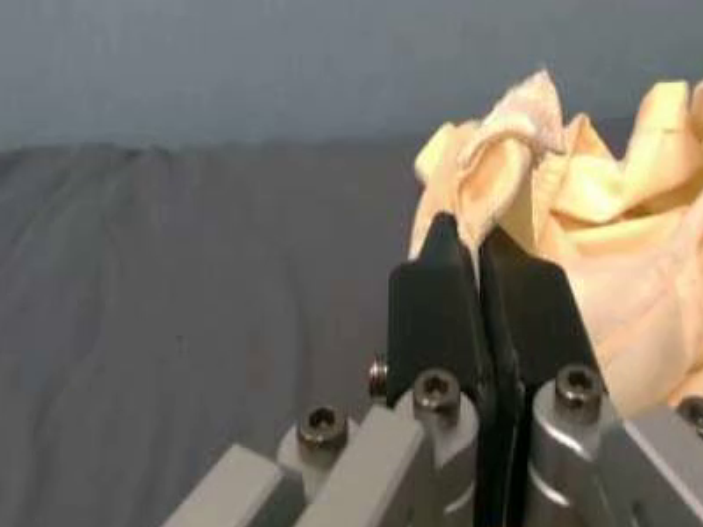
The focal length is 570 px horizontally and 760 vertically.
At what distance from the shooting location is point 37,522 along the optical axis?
0.279 meters

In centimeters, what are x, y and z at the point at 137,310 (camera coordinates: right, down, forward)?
(-13.2, 2.2, 37.1)

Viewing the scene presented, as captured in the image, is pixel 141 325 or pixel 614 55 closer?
pixel 141 325

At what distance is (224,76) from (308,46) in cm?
7.8

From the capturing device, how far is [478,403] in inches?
3.61

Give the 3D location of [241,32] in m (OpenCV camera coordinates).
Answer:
(-0.093, -0.149, 0.499)

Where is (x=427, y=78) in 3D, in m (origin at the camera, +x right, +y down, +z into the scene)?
(0.070, -0.126, 0.510)

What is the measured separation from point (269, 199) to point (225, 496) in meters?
0.383

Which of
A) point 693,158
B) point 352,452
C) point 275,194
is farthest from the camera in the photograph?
point 275,194

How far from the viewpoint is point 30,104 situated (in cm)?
53.0

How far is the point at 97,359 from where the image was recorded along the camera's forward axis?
1.133 ft

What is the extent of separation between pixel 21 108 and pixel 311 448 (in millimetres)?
545

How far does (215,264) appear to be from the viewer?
396 mm

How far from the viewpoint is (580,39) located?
19.35 inches

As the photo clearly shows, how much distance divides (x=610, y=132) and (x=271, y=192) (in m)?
0.301

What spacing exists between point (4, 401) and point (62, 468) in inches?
2.33

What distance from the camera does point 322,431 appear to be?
0.287 ft

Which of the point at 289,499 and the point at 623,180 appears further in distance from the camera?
the point at 623,180

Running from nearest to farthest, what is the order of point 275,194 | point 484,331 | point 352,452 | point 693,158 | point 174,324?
point 352,452 → point 484,331 → point 693,158 → point 174,324 → point 275,194

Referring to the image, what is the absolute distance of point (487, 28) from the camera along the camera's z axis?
490 mm

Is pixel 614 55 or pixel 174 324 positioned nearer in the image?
pixel 174 324

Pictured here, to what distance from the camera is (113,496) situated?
28.4cm

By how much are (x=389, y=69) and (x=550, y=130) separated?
0.407 metres
